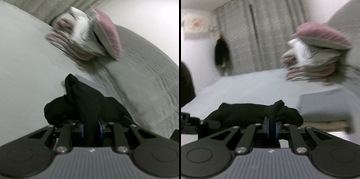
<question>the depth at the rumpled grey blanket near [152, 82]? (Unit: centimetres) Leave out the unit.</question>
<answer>64.8</answer>
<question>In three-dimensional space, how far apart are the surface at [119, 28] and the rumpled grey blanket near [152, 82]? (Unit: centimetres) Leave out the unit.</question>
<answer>89.3</answer>
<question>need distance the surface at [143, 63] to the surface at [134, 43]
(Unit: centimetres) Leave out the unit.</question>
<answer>28.3</answer>
